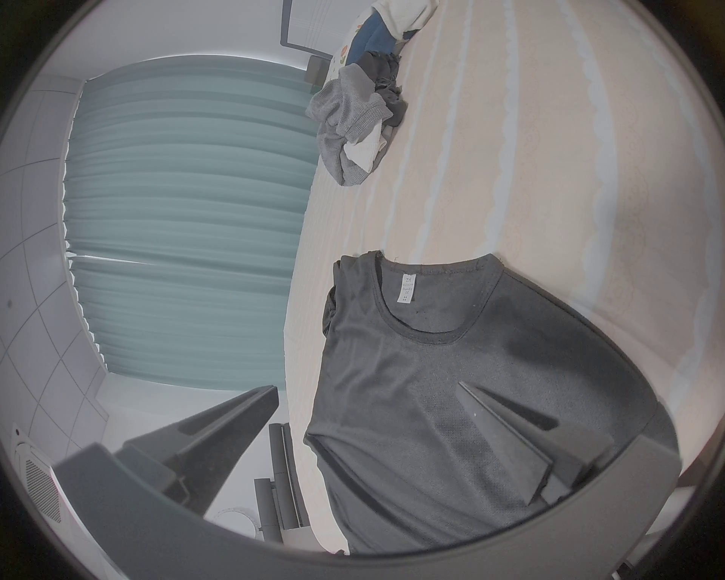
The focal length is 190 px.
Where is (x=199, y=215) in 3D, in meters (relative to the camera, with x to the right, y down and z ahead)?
(-1.243, -0.572, 1.176)

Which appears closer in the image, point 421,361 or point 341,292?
point 421,361

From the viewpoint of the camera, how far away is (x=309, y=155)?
4.279 ft

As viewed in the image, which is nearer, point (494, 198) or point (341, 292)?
point (494, 198)

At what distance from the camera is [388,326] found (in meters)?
0.23

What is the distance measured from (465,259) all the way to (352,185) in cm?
35.8

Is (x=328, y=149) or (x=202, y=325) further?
(x=202, y=325)

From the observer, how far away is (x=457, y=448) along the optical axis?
12.5cm

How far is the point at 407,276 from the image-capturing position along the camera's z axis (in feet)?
0.70

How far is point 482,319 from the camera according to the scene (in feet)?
0.43

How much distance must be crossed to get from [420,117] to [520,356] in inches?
12.01

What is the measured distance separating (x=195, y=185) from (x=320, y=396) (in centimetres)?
165.1

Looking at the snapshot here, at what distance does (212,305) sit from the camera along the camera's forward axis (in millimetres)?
1541

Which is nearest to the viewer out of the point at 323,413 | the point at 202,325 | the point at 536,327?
the point at 536,327

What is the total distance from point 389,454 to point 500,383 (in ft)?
0.57

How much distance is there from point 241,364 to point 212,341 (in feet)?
1.47

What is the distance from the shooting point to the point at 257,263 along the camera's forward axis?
154.1 cm

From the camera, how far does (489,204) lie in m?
0.13

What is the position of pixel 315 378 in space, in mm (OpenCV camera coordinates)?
(-131, 250, 519)

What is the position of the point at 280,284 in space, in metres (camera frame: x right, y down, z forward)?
(-0.747, -0.050, 1.712)

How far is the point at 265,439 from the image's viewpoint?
178.8 centimetres

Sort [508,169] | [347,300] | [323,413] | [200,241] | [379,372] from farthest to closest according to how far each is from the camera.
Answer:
[200,241] → [323,413] → [347,300] → [379,372] → [508,169]

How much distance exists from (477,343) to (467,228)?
3.72 inches
